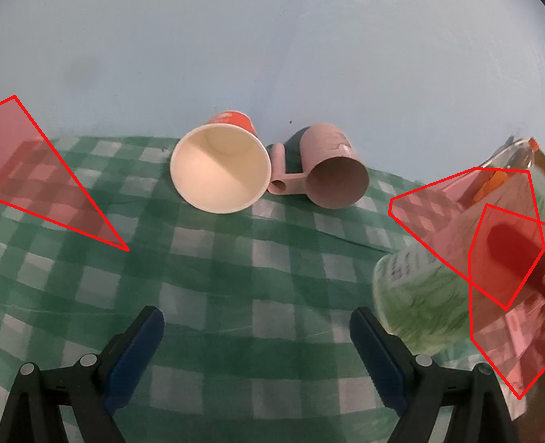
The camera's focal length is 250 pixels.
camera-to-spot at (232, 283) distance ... 190 millimetres
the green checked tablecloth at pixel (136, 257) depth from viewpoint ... 176 millimetres
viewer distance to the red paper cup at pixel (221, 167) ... 246 millimetres
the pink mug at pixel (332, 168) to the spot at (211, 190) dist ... 162 millimetres
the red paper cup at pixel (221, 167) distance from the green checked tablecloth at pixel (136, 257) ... 123 millimetres
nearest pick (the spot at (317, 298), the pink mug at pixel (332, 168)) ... the spot at (317, 298)
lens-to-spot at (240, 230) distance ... 230 millimetres
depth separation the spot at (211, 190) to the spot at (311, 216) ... 37 millimetres
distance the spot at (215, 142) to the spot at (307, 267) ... 142 millimetres
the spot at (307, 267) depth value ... 225 millimetres
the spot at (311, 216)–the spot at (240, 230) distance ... 87 millimetres
